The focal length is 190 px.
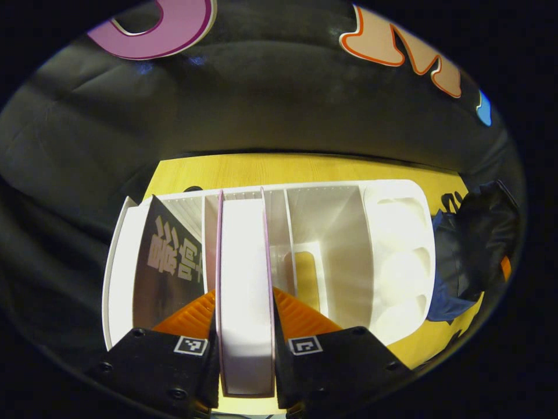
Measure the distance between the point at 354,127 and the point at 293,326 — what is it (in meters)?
0.399

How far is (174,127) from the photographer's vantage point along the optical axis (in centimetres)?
30.3

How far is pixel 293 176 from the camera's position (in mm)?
419

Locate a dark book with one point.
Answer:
[168,262]

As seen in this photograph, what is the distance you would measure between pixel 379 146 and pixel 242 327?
0.483 m

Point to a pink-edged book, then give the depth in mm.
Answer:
[245, 279], 114 mm

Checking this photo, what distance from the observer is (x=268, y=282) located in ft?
0.376

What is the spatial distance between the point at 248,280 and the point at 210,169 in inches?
14.30

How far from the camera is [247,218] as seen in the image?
147 millimetres

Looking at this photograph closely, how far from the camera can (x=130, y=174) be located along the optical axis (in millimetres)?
406

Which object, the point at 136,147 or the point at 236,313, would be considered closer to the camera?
the point at 236,313

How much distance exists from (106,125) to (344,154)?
1.923ft

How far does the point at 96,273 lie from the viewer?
355 millimetres

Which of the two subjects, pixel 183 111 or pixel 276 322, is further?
pixel 183 111

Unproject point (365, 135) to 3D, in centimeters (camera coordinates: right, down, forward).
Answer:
(20.5, -18.6, 36.1)

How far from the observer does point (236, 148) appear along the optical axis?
400 millimetres

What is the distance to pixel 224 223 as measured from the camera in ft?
0.465

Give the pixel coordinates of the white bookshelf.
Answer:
(398,244)

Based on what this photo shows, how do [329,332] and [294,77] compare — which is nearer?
[329,332]

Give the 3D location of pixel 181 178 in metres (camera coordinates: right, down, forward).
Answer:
(-0.227, -0.084, 0.387)
